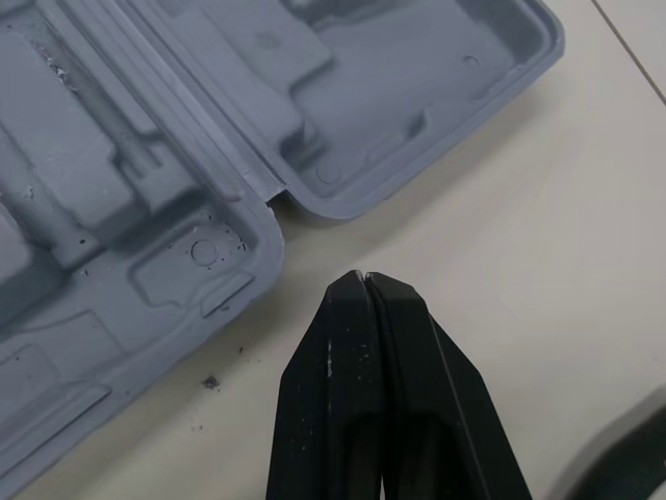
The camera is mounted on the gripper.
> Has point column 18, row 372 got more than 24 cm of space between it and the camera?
No.
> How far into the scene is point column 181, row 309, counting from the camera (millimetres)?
111 mm.
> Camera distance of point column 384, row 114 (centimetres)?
14 cm.
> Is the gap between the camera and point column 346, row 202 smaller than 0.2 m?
Yes.
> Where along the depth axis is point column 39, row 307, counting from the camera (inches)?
4 in.
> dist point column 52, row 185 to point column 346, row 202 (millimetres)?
79 mm.
